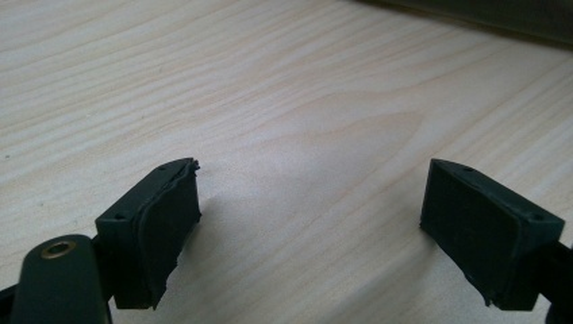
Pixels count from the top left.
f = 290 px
Input: How far is the point at 537,34 from where the picture was taken? In meters, please. Digits only.
Output: 0.141
Input: Give an estimate of the distance between the point at 350,112 and the point at 450,38. In meters, please. Digits only.
Output: 0.072
Input: Find how much deeper the point at 245,24 is than the point at 460,224 in this image. In meters, please. Digits only.
Output: 0.075
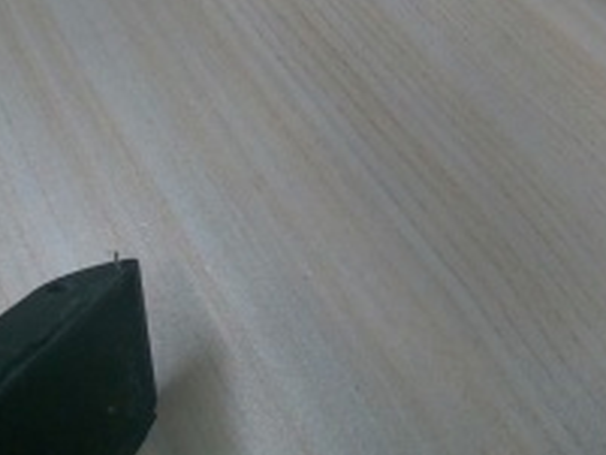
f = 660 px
Input: How far is the point at 215,348 from where the picture was taken? In meters, please. Digits only.
Output: 0.103
Input: Give an estimate of the distance between the point at 70,326 and the point at 492,218. In meters, please. Digits only.
Output: 0.066
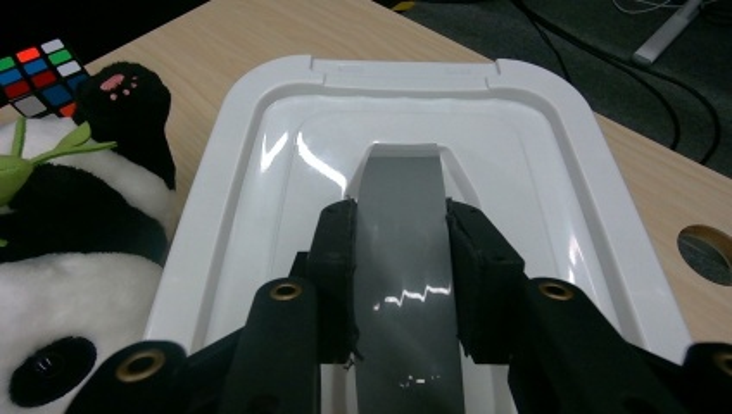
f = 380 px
Input: How far is the point at 577,347 from where the picture was taken? In meters, please. Digits only.
Output: 0.058
Input: Give an estimate of the distance between the point at 577,347 and the point at 441,357. In meters, please. Digits only.
Output: 0.031
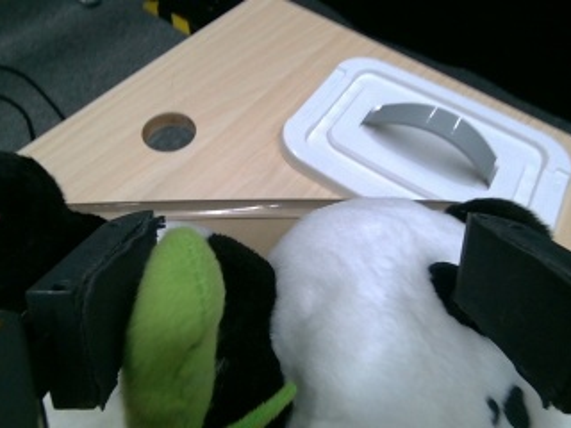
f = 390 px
Input: How far is the point at 338,122 from where the picture was taken? In meters, please. Digits only.
Output: 0.368
Input: Give an estimate of the distance between the point at 338,122 and the point at 54,34. In meters, please. Digits only.
Output: 1.488
